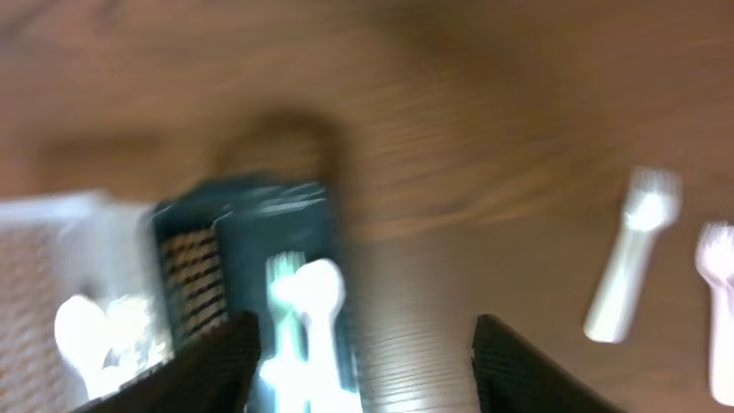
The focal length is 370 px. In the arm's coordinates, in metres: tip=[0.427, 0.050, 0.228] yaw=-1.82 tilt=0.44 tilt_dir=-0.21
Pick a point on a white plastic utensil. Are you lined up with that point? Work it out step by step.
White plastic utensil: at (654, 196)
Spot straight below the gripper: (370, 246)
Error right in the picture ≈ 0.246 m
Error up in the picture ≈ 0.045 m
Picture right, in the arm's axes = (cos(yaw), sin(yaw)) = (cos(-1.82), sin(-1.82)) = (-0.247, -0.969)
Picture up, in the arm's axes = (-sin(yaw), cos(yaw)) = (0.969, -0.247)
Move = error right * picture right + error up * picture up = 0.246 * (-0.247, -0.969) + 0.045 * (0.969, -0.247) = (-0.017, -0.249) m
New position = tip + move = (0.427, 0.050) + (-0.017, -0.249) = (0.410, -0.199) m
Distance to move = sqrt((-0.017)^2 + (-0.249)^2) = 0.250 m
Lined up (within 0.02 m)? 0.250 >= 0.02, so no
